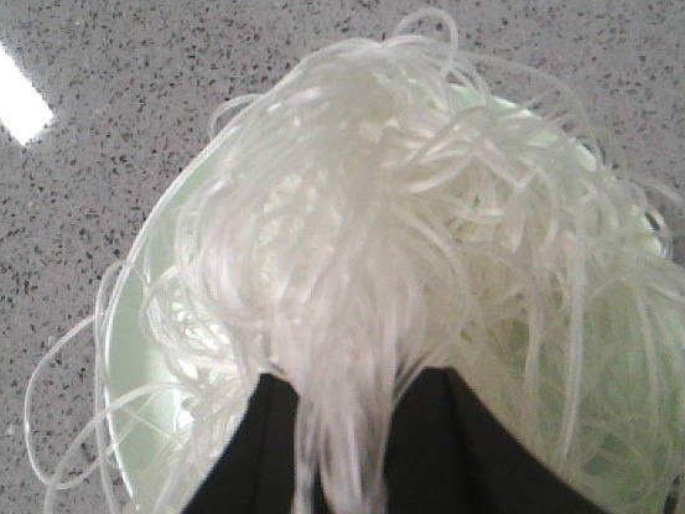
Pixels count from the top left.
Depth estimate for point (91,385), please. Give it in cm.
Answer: Somewhere near 22.2cm.
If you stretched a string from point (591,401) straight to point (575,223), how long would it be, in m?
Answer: Roughly 0.053m.
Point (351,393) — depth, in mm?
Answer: 99mm.
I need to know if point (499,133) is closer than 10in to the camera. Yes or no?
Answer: yes
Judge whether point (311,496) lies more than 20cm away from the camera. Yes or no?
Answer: no
